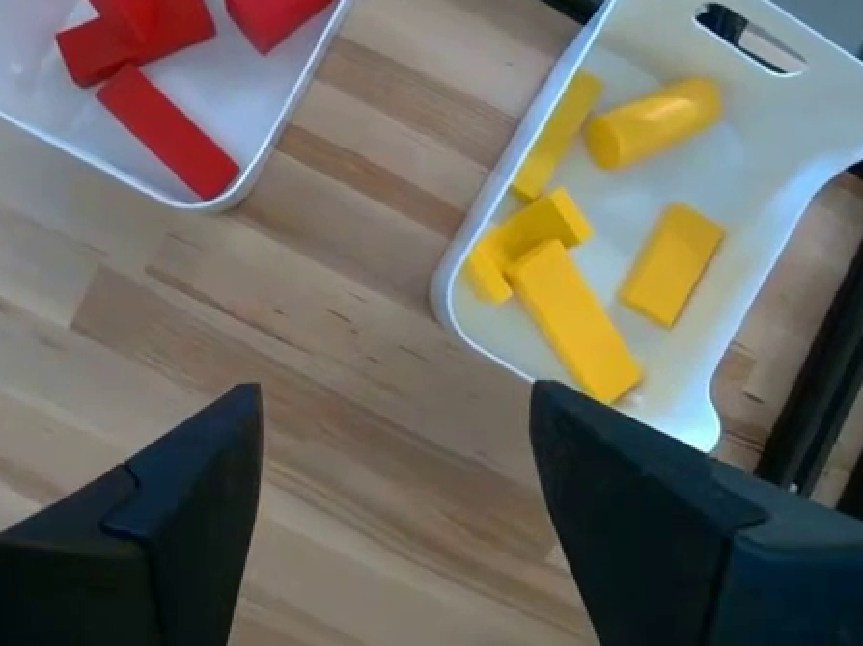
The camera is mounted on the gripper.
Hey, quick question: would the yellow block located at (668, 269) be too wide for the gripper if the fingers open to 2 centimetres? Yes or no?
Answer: Yes
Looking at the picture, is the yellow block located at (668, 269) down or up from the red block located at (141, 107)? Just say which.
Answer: Down
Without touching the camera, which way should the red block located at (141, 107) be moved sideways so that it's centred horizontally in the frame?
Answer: Right
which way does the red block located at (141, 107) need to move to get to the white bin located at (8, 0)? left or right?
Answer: Left
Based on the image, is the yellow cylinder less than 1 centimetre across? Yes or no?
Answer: No
